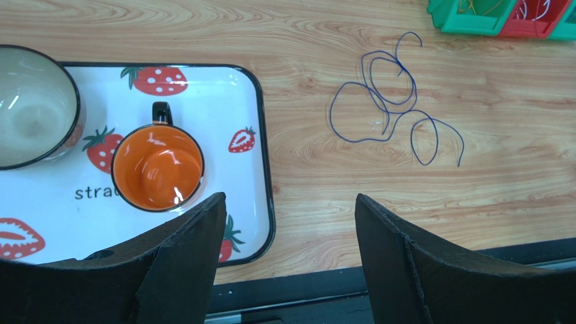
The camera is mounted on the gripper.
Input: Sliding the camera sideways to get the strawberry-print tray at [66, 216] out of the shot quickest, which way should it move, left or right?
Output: Right.
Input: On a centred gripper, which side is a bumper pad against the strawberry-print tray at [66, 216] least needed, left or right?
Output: Right.
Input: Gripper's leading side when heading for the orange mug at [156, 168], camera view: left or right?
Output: Left.
